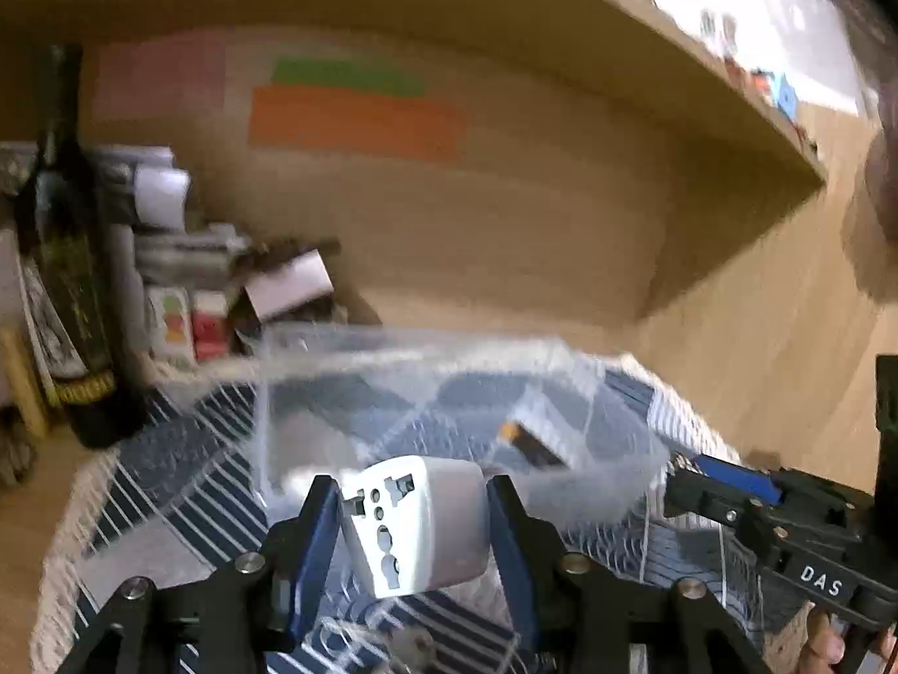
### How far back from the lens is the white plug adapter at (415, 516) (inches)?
~4 in

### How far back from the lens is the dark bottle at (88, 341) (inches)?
~8 in

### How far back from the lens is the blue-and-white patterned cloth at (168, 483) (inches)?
~9 in

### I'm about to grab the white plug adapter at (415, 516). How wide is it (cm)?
~4 cm

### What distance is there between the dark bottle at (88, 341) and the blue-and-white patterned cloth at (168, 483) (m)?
~0.11 m

